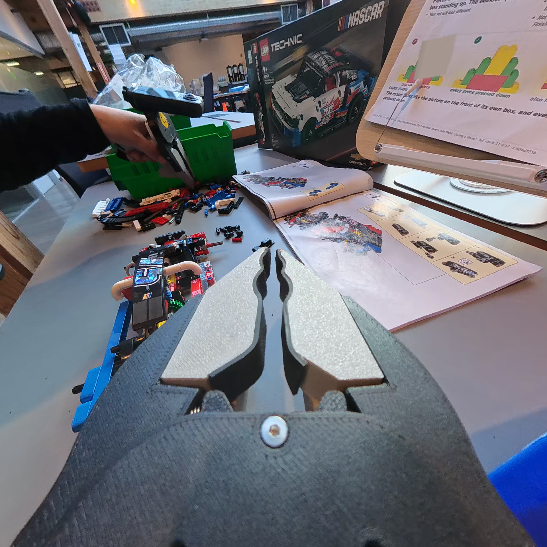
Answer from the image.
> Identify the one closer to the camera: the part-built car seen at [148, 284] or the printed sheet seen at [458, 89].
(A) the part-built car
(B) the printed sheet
A
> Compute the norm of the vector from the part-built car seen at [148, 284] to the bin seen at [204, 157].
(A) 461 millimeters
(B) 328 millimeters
A
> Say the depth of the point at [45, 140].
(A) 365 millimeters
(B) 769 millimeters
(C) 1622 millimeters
A
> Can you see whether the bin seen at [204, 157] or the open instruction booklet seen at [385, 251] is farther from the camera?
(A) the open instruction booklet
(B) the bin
B
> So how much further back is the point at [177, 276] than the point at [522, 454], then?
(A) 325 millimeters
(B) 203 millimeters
B
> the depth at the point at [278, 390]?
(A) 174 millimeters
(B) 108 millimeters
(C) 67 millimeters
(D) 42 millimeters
A
